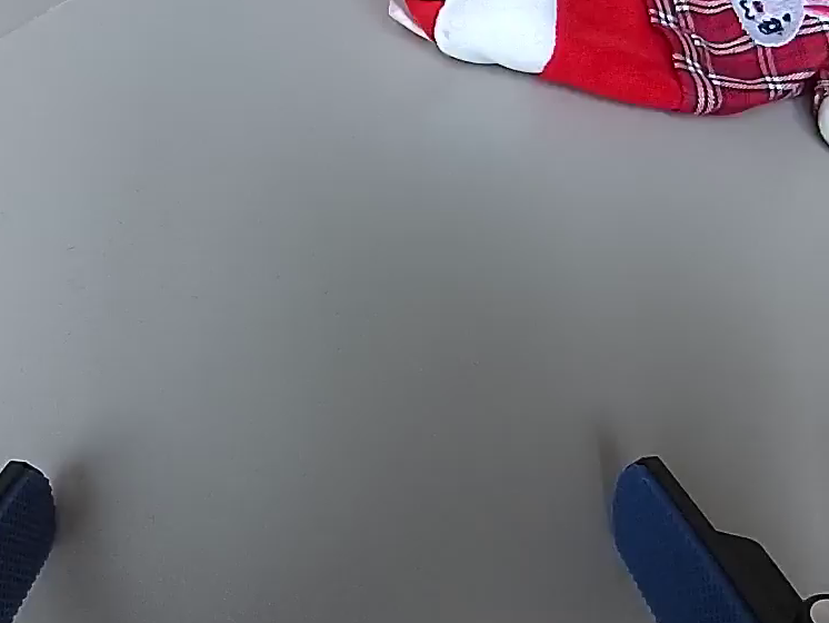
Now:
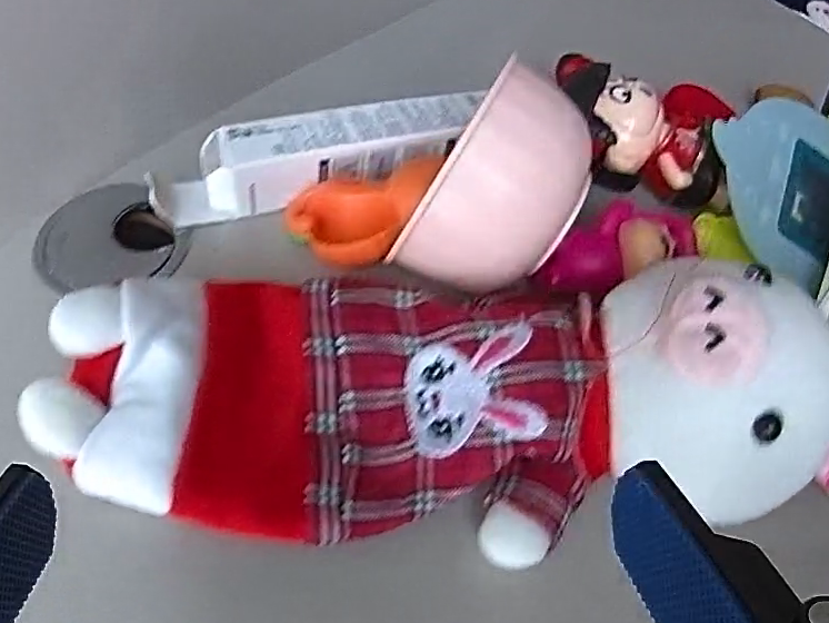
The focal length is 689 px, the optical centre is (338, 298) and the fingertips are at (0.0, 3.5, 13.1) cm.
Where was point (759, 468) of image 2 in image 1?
out of view
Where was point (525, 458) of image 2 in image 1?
out of view
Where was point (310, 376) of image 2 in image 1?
out of view
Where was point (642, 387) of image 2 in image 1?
out of view
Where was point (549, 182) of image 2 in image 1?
out of view
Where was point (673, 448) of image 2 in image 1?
out of view
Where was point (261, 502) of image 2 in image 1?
[637, 63]
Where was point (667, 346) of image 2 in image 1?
out of view
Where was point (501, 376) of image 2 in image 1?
out of view
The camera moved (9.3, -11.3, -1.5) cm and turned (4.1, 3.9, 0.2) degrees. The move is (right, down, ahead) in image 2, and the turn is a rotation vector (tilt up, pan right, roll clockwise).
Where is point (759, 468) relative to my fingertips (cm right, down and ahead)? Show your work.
Same point in image 1: out of view, so can't triangulate
Estimated depth ≈ 16.8 cm
Right of the camera ≈ 12.2 cm
Down from the camera ≈ 4.9 cm
From the fingertips = (right, down, depth) − fingertips = (12.2, 4.9, 16.8) − (0.0, 3.5, 13.1) = (12.2, 1.4, 3.7) cm
Would closing now pinch that exact spot? no
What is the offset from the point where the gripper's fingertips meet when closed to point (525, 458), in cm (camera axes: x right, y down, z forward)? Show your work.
Same point in image 1: out of view, so can't triangulate
Estimated depth ≈ 20.0 cm
Right of the camera ≈ 5.7 cm
Down from the camera ≈ 4.9 cm
From the fingertips = (right, down, depth) − fingertips = (5.7, 4.9, 20.0) − (0.0, 3.5, 13.1) = (5.7, 1.4, 6.9) cm
Would closing now pinch that exact spot? no
